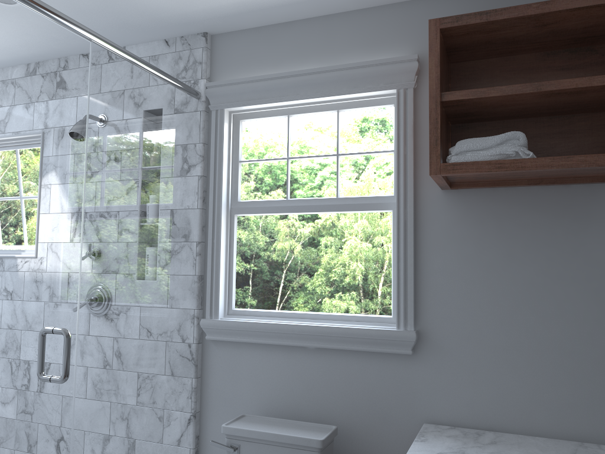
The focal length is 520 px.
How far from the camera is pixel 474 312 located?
2.08 m

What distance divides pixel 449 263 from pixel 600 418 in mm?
763

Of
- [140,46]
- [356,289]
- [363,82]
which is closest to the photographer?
[363,82]

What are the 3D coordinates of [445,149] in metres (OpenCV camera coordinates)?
(0.54, -0.29, 1.98)

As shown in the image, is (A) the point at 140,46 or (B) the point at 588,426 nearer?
(B) the point at 588,426

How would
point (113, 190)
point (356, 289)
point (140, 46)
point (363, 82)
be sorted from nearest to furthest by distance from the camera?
point (363, 82) < point (140, 46) < point (113, 190) < point (356, 289)

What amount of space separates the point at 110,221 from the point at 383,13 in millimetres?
3706

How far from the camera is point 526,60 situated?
207cm

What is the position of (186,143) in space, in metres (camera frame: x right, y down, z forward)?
(-1.35, -0.97, 6.14)

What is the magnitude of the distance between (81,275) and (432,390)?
3625 mm

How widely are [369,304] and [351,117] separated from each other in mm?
5637

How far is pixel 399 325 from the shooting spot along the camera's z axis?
217 centimetres

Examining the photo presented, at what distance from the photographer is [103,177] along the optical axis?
5.35m

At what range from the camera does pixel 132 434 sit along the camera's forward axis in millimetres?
4283

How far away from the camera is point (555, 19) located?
1784mm

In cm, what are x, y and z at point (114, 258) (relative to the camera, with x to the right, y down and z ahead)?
(-177, 30, 495)

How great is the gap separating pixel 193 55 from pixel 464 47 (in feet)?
4.38

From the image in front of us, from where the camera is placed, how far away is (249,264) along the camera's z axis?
1493 cm

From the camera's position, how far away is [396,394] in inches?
85.5

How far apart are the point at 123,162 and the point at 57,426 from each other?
2.68 metres

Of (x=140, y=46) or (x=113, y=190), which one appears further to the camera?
(x=113, y=190)

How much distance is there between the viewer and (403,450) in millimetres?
2141

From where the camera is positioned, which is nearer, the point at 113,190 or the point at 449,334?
the point at 449,334
